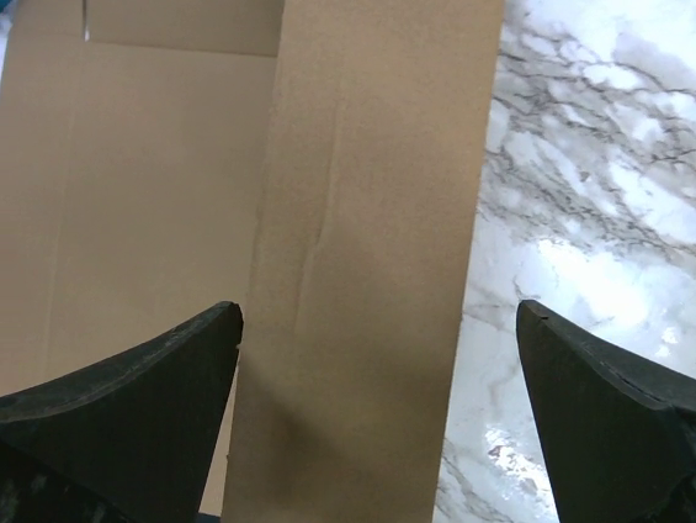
Question: In this image, how far are the gripper's fingertips from the cardboard at pixel (391, 35)? (Unit: inches) Digits only.
Answer: 3.1

Question: What is the distance that the fingertips are from the box at pixel (180, 169)? (Unit: inches) Digits only.
Answer: 9.7

